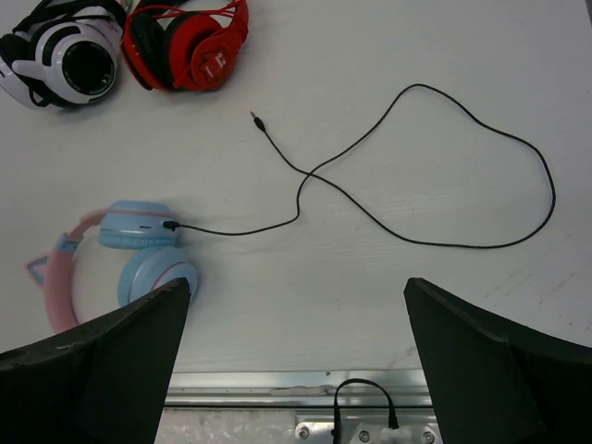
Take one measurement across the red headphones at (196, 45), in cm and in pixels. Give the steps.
Real size ≈ 13.8 cm
Edges: (121, 45), (241, 45)
Apparent size = 241 - 121 = 120 px
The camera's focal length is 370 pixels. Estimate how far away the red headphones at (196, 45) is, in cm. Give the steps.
Distance = focal length · real size / apparent size = 370 · 13.8 / 120 = 42.5 cm
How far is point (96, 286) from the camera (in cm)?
46.0
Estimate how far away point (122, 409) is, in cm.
9.3
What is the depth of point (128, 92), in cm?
50.4
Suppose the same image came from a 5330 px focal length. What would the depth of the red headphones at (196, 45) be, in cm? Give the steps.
Distance = focal length · real size / apparent size = 5330 · 13.8 / 120 = 613.0 cm
